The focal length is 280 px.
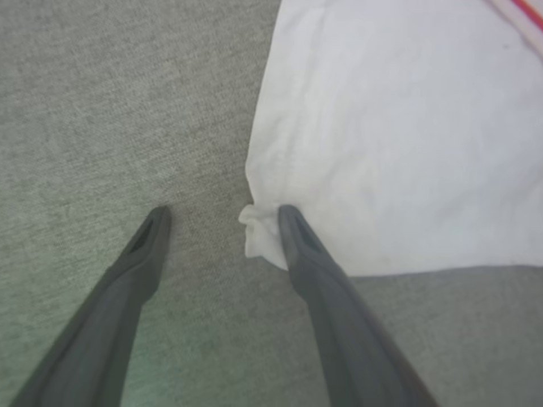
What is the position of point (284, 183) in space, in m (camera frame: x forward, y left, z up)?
(0.099, -0.004, 0.007)

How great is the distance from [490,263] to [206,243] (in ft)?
0.360

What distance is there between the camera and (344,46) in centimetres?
10.5

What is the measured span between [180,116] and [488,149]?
11.8 centimetres

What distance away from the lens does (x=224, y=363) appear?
0.096 m

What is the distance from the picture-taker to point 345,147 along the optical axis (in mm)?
103

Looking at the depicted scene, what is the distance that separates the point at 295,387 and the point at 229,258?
2.11 inches

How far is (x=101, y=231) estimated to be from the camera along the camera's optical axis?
3.43 inches

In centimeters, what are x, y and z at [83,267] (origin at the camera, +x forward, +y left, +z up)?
(8.6, 6.4, -2.2)

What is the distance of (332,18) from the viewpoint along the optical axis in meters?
0.105

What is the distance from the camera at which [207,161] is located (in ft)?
0.309

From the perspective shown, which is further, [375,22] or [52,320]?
[375,22]

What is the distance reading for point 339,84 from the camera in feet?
0.341

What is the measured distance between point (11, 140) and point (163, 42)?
65 mm

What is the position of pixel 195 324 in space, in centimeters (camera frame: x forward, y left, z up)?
(9.4, 2.6, -4.2)

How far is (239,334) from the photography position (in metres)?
0.097

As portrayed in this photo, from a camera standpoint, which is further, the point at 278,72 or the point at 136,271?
the point at 278,72

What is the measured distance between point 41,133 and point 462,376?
18.3 centimetres

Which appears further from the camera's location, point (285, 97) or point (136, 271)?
point (285, 97)

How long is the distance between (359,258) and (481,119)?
2.88 inches

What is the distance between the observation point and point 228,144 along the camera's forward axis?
9.6 cm
